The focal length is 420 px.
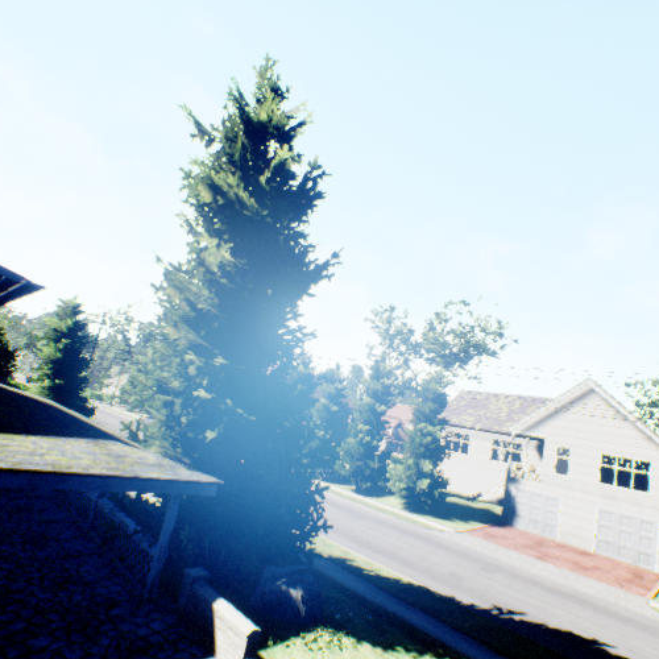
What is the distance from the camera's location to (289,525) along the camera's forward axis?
41.9ft

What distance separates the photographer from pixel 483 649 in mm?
10504

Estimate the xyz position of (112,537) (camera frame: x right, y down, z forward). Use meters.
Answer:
(-6.11, 5.90, 12.09)

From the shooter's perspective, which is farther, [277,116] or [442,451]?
[442,451]

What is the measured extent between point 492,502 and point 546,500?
772 centimetres

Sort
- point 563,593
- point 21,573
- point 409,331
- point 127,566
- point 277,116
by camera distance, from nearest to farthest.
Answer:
1. point 21,573
2. point 127,566
3. point 277,116
4. point 563,593
5. point 409,331

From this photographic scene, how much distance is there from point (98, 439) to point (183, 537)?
3194 mm

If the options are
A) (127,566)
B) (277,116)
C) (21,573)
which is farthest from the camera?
(277,116)

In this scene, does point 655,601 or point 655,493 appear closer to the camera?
point 655,601

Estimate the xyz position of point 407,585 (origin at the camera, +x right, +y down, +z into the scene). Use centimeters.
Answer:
(274, 888, 1415)

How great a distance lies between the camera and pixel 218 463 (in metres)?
12.4

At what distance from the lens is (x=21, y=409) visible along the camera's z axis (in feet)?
35.8

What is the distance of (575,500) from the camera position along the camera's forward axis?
27.3 m

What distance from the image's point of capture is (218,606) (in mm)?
8698

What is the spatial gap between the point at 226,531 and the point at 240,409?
3478mm

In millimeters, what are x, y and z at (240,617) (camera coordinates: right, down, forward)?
(-1751, 5745, 8302)

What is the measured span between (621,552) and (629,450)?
6.32 metres

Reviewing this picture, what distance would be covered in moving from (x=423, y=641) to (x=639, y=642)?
8771mm

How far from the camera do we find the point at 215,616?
28.5 feet

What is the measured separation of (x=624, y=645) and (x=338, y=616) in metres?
9.79

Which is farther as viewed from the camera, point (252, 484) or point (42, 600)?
point (252, 484)

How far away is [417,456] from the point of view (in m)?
31.3

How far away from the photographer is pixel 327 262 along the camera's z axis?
44.5 ft
